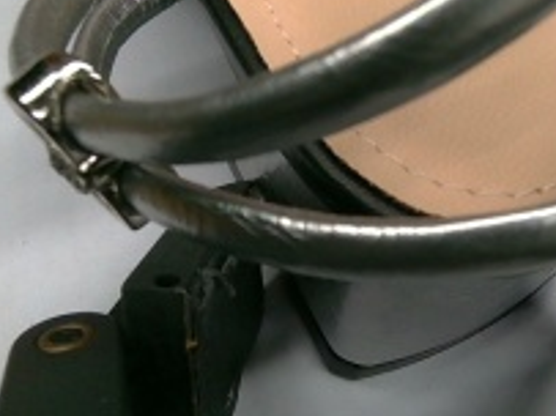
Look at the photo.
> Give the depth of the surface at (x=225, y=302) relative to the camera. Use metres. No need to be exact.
That's 0.08 metres.
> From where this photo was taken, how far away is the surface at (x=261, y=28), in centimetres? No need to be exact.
It's 7 centimetres away.
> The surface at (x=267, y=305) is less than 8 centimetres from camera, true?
no
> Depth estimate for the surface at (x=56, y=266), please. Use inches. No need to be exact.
Around 5 inches.
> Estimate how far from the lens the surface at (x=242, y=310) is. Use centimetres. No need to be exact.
It's roughly 8 centimetres from the lens.
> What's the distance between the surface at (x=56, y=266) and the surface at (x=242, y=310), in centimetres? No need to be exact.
Around 5 centimetres, point to point.
